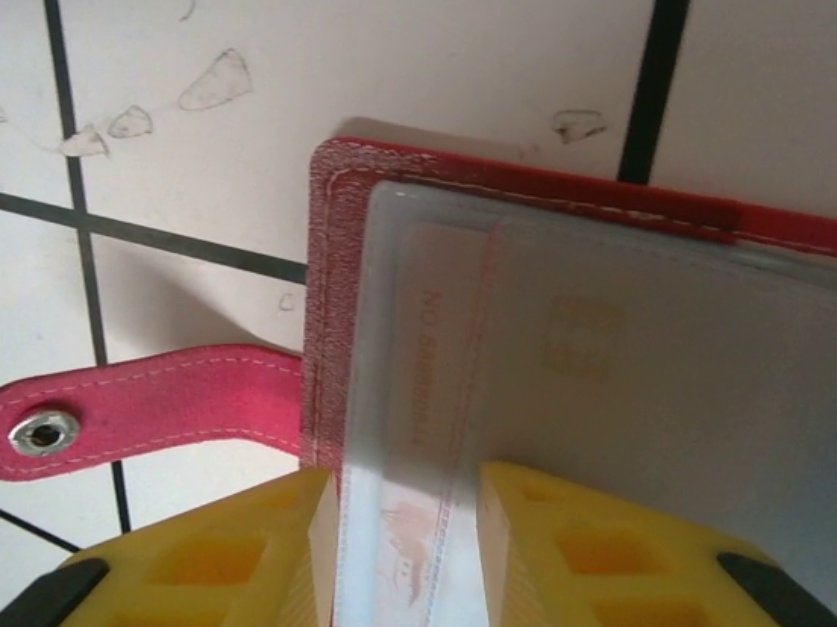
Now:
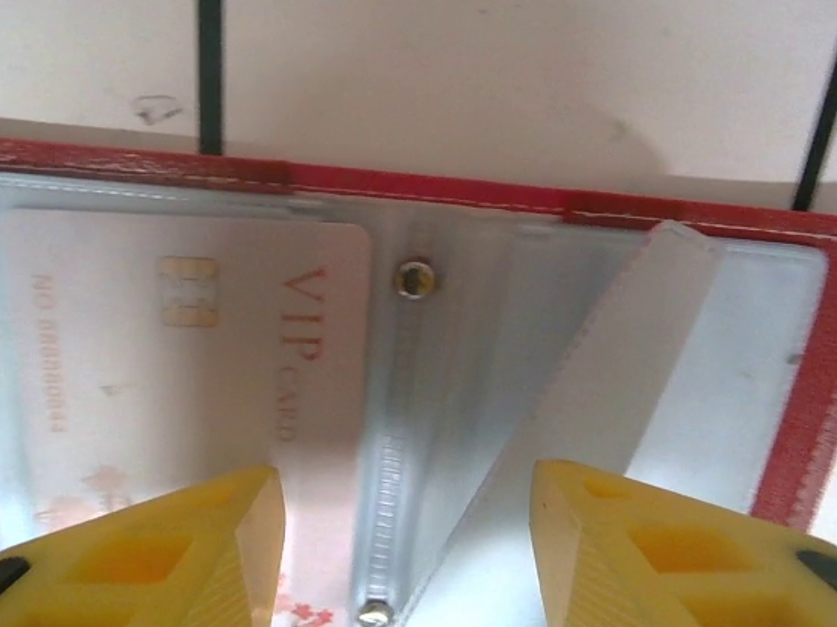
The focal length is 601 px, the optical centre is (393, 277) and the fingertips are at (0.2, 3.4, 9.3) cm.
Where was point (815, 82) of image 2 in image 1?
out of view
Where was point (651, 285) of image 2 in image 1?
out of view
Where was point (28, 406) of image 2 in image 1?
[395, 413]
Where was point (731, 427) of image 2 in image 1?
out of view
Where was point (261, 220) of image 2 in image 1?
[687, 269]
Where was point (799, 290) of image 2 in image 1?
out of view
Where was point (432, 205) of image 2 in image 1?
out of view
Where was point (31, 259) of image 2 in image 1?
[426, 275]
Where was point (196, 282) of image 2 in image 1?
[592, 329]
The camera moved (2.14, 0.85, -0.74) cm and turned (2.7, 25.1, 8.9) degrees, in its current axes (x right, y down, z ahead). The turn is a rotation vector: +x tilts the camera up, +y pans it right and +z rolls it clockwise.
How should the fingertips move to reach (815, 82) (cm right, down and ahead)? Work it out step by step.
In image 1: out of view, so can't triangulate
Depth ≈ 9.6 cm
Right of the camera = (x − centre x) × depth ÷ focal length = (815 − 393) × 9.6 ÷ 601 = 6.7 cm
Down from the camera = (y − centre y) × depth ÷ focal length = (82 − 277) × 9.6 ÷ 601 = -3.1 cm
Offset = (right, down, depth) − fingertips = (6.7, -3.1, 9.6) − (0.2, 3.4, 9.3) = (6.5, -6.5, 0.3) cm
Between the fingers? no
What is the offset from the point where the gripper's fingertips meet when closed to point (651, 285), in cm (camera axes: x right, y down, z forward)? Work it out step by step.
In image 1: out of view, so can't triangulate
Depth ≈ 8.5 cm
Right of the camera = (x − centre x) × depth ÷ focal length = (651 − 393) × 8.5 ÷ 601 = 3.6 cm
Down from the camera = (y − centre y) × depth ÷ focal length = (285 − 277) × 8.5 ÷ 601 = 0.1 cm
Offset = (right, down, depth) − fingertips = (3.6, 0.1, 8.5) − (0.2, 3.4, 9.3) = (3.4, -3.3, -0.8) cm
Between the fingers? no
